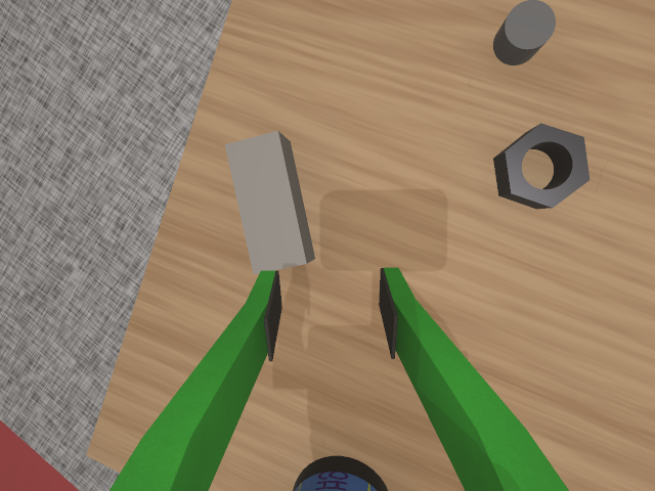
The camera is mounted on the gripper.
What distance lies between the nut seen at (561, 157) and the tips of the gripper?
~14.6 cm
How far left/right must the TCP travel to sit in line with the cap seen at (524, 32)?
Right: 10.1 cm
Give me the range from the camera to the spot at (198, 343).
~24.4 cm
How far is it, along the gripper's heading, from the fingertips to the block seen at (270, 202)?
~5.6 cm
In this wrist-cam shot, should you move up or down to point straight at the cap seen at (524, 32)?
Up
